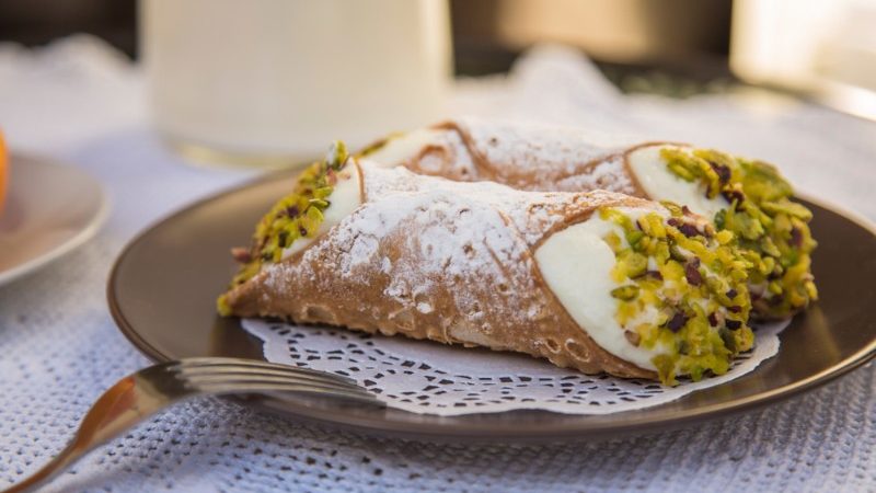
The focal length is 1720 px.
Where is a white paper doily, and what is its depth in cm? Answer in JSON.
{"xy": [474, 371], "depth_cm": 41.4}
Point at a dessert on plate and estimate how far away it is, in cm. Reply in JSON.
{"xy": [498, 271], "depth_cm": 41.3}
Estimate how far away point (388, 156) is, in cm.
47.5
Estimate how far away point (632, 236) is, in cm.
40.6
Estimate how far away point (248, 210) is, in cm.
51.6
